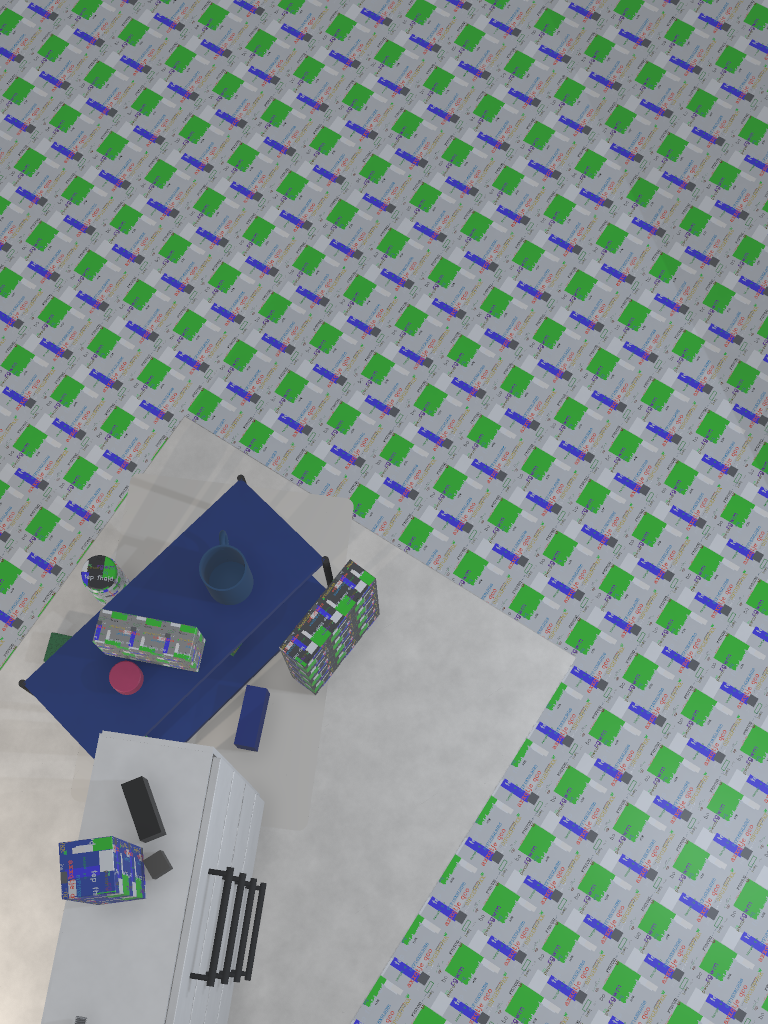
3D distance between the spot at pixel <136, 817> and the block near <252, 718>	0.67 metres
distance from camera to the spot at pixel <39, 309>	3.84 metres
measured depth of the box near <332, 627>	2.48 metres
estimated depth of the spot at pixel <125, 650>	2.38 metres
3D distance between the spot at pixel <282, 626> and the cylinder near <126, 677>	0.40 metres
